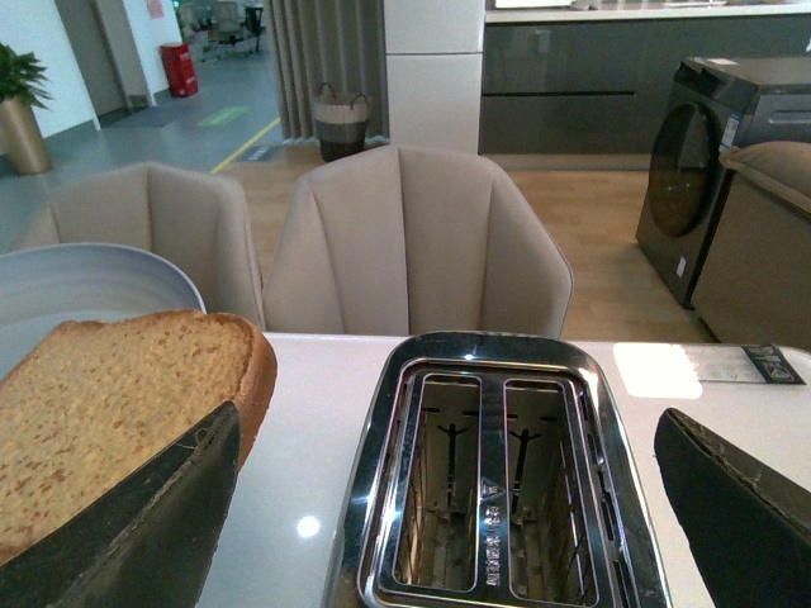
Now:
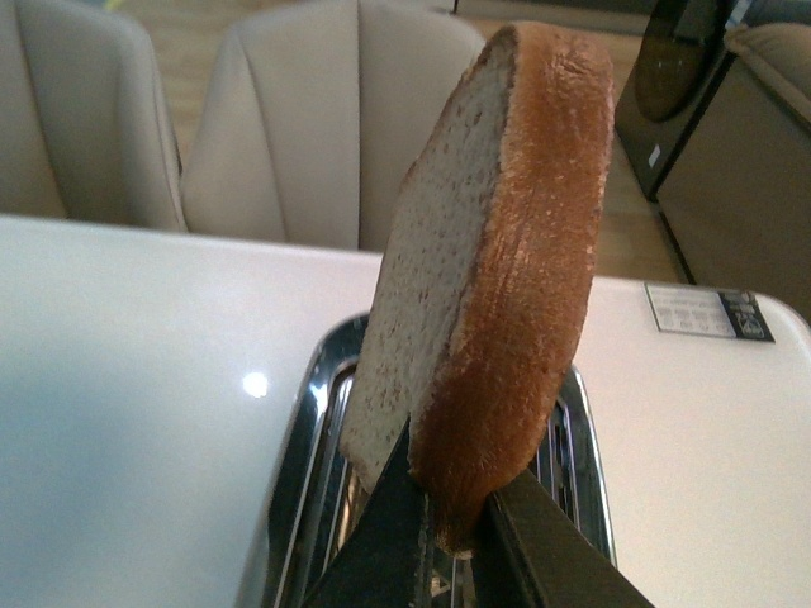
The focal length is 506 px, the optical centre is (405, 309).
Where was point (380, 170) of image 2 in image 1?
[424, 276]
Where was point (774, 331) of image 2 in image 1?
[803, 375]
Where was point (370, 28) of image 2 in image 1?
[409, 167]
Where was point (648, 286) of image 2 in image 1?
[675, 347]
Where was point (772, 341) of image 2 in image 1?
[802, 383]
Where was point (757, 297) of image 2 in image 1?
[780, 348]
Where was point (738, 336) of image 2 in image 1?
[768, 381]
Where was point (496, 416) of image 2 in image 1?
moved
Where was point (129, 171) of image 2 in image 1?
[222, 287]
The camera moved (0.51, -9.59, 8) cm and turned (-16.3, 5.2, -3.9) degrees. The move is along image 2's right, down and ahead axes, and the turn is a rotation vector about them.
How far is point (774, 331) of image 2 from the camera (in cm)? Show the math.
Same point in image 1: (803, 375)
Lens distortion: small
Corrected for the turn = (803, 375) rotated by (16.3, -5.2, 3.9) degrees = (732, 254)
Parallax in y = 254 - 331 = -77 px
Pixels from centre = 254 - 309 = -55 px
Depth = (focal length × move down - pixels from centre × move ahead) / parallax = (506 × (-9.59) - (-55) × 8) / (-77) = (-4852.54 - (-440)) / (-77) = -4412.54 / (-77) = 57.3 cm
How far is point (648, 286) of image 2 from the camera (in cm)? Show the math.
Same point in image 1: (675, 347)
Lens distortion: small
Corrected for the turn = (675, 347) rotated by (16.3, -5.2, 3.9) degrees = (623, 219)
Parallax in y = 219 - 286 = -67 px
Pixels from centre = 219 - 309 = -90 px
Depth = (focal length × move down - pixels from centre × move ahead) / parallax = (506 × (-9.59) - (-90) × 8) / (-67) = (-4852.54 - (-720)) / (-67) = -4132.54 / (-67) = 61.7 cm
